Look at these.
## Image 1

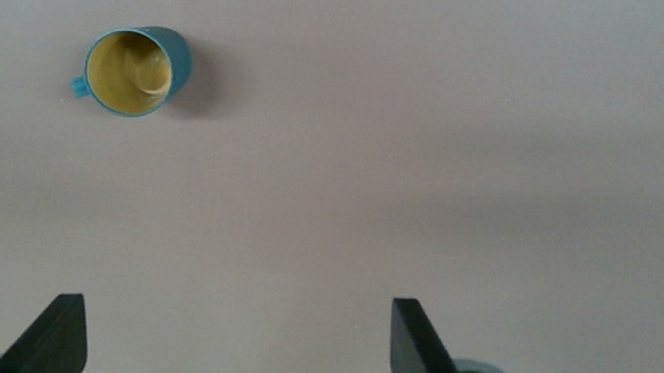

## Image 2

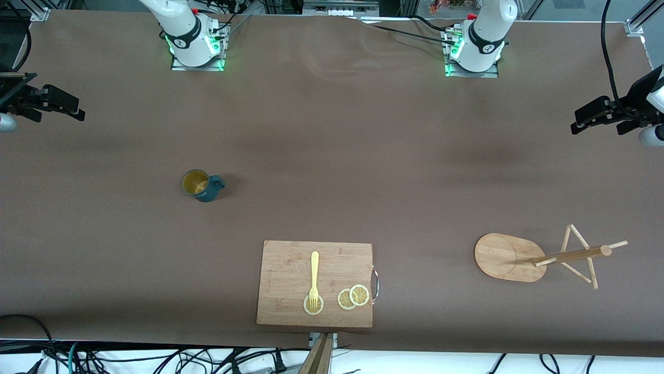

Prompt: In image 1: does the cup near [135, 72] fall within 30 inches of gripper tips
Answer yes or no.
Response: Yes

